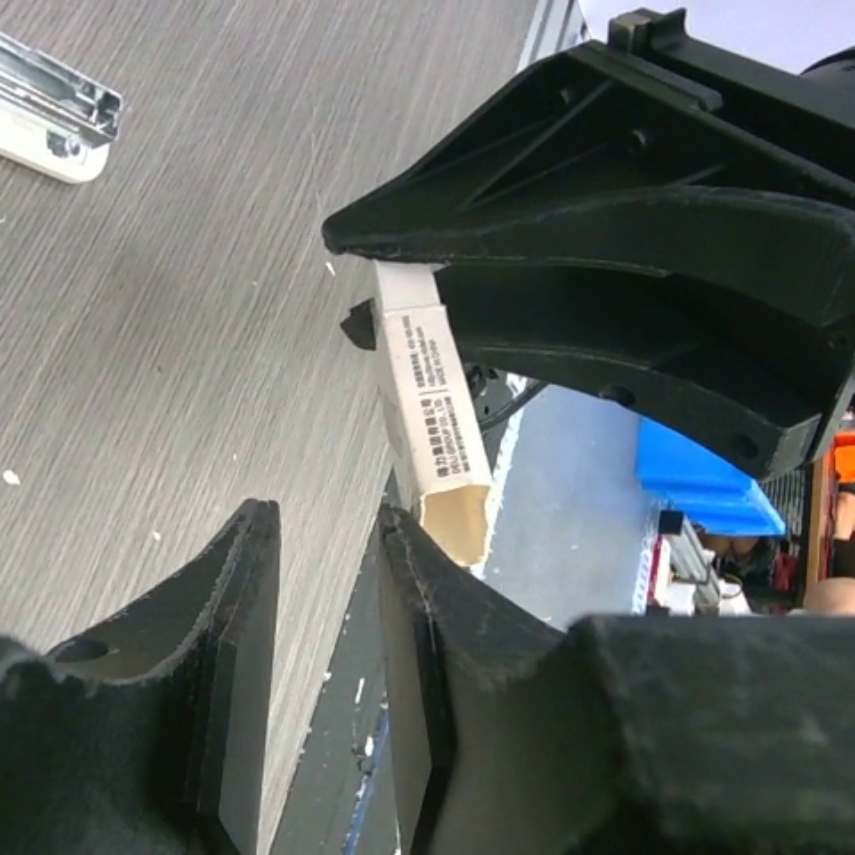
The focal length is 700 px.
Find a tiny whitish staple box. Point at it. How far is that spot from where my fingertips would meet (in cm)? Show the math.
Where the fingertips would meet: pixel (326, 517), depth ≈ 14.9 cm
Tiny whitish staple box: pixel (444, 480), depth ≈ 13.6 cm
Forward = object depth - fingertip depth = 13.6 - 14.9 = -1.3 cm
Right of the fingertips ≈ 2.3 cm
Down from the fingertips ≈ -0.9 cm
Straight-line distance = sqrt(forward^2 + right^2 + down^2) = sqrt((-1.3)^2 + 2.3^2 + (-0.9)^2) = 2.8 cm
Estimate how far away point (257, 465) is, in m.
0.310
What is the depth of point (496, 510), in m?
0.484
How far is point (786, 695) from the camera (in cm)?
3.3
